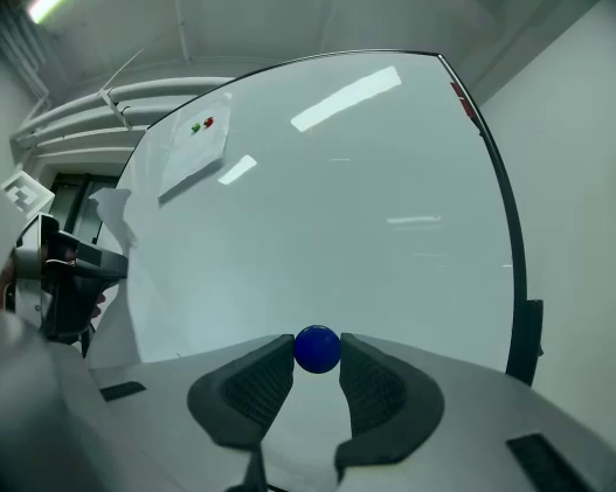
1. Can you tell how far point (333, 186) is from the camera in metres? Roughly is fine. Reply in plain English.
Close to 0.21 m.
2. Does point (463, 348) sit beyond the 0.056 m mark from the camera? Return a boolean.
True
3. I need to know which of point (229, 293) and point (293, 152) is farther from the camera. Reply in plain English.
Looks like point (293, 152).
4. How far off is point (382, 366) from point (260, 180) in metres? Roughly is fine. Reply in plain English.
Looks like 0.26 m.
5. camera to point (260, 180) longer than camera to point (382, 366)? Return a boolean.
True
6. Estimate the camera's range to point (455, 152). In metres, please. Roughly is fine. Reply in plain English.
About 0.18 m.
